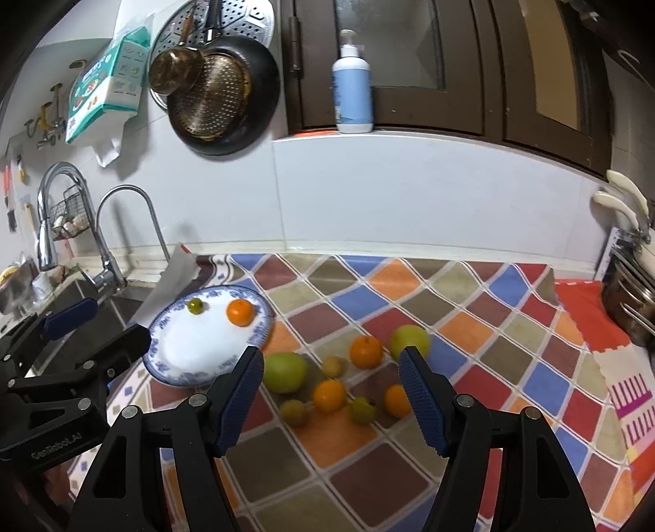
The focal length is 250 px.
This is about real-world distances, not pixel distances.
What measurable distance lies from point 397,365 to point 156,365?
0.329m

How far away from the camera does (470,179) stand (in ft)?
1.125

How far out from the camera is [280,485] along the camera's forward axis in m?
0.174

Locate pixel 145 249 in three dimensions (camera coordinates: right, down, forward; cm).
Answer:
(-49.8, -8.7, 54.2)

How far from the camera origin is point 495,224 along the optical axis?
1.225 ft

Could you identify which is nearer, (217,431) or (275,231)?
(217,431)

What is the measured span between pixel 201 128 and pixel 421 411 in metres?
0.459

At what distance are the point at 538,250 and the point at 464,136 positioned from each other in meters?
0.264

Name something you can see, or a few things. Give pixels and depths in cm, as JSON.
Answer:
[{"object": "blue-and-white plate", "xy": [262, 332], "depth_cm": 33.6}, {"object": "small green fruit", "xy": [195, 306], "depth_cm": 38.0}, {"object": "green apple", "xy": [285, 371], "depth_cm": 24.8}]

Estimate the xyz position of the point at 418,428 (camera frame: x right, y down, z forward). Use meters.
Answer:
(0.089, 0.151, 0.217)

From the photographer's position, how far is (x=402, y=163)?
1.164 feet

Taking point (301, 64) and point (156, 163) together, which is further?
point (156, 163)

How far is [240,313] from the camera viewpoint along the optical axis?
1.137ft

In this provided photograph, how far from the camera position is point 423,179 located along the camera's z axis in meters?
0.362

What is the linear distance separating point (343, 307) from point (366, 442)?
8.41 inches

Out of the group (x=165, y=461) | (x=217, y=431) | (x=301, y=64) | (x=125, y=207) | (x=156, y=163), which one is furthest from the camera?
(x=125, y=207)

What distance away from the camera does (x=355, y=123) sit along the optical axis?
0.339 metres

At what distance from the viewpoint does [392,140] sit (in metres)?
0.336
